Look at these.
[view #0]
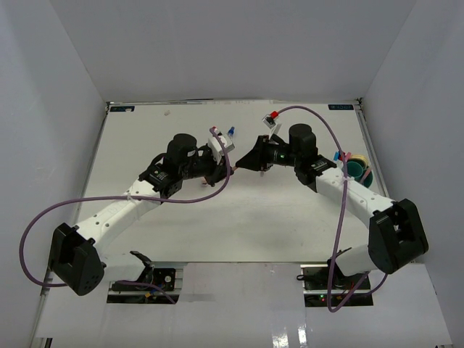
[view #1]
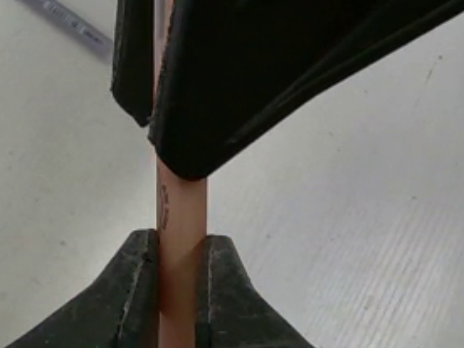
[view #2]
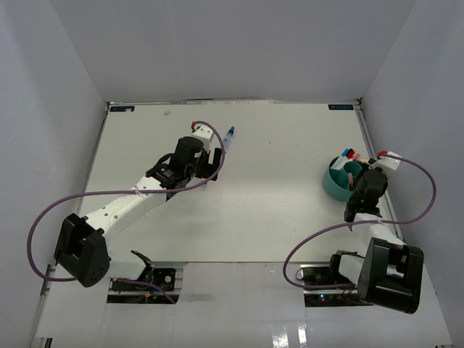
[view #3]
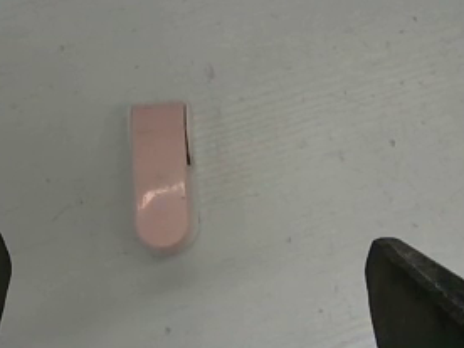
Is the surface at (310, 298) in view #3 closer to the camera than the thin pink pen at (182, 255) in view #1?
nope
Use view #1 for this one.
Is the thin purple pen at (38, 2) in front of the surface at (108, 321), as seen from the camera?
nope
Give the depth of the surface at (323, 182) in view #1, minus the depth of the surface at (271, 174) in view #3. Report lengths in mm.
71 millimetres
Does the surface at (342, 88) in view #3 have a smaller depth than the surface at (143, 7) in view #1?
nope
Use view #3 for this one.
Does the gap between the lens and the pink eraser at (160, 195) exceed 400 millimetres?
nope
